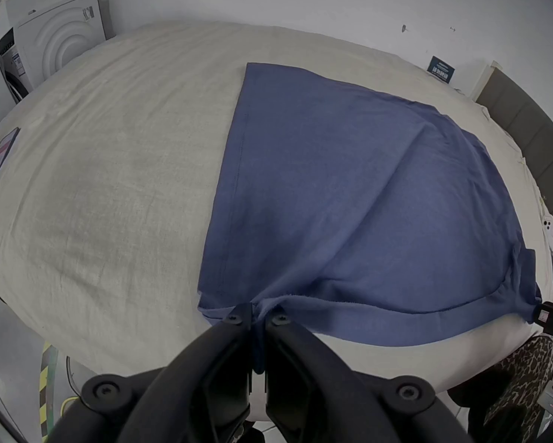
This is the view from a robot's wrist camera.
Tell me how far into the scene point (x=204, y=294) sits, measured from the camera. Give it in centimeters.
The camera is 15.2 centimeters from point (x=204, y=294).
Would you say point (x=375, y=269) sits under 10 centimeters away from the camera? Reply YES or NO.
NO
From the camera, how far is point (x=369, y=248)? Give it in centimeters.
About 19.5 centimeters from the camera.
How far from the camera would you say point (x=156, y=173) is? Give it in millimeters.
The camera is 199 millimeters from point (x=156, y=173).
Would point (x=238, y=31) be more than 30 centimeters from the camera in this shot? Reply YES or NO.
YES
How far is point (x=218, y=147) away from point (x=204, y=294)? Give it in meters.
I'd say 0.161 meters.
